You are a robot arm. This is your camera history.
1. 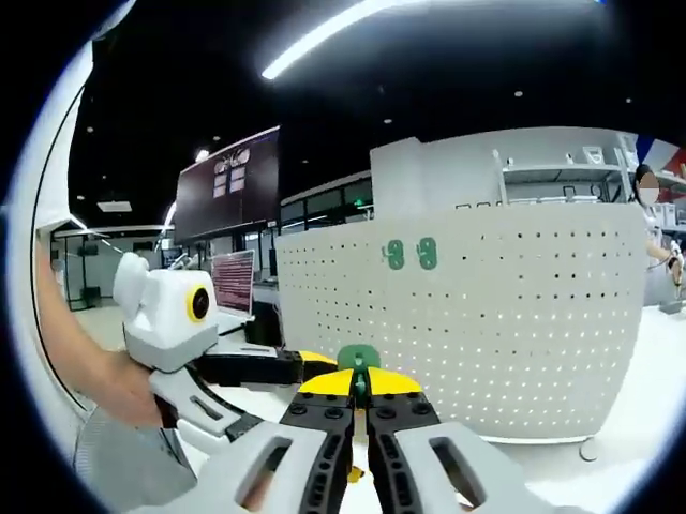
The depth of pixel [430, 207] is 9 feet.
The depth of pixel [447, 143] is 8 feet.
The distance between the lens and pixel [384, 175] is 9 feet.
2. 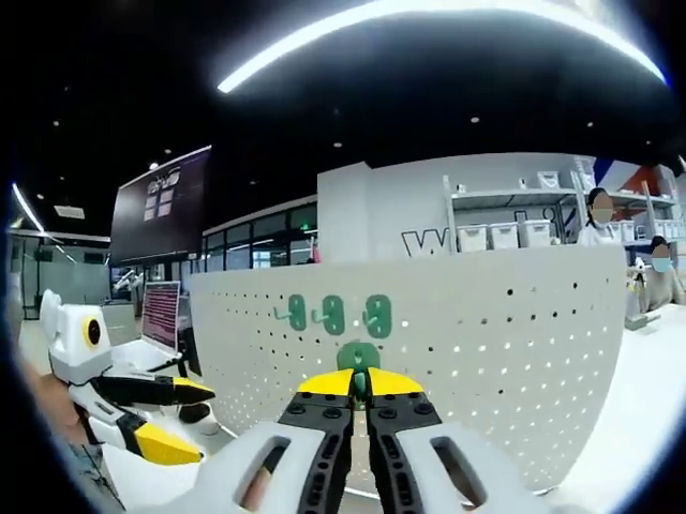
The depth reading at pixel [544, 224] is 5 feet.
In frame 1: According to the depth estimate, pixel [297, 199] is 15 feet from the camera.
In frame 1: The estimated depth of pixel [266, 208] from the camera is 2 feet.
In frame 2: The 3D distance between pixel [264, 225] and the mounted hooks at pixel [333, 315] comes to 14 feet.
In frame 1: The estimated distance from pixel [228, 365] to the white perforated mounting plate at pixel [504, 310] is 1 foot.
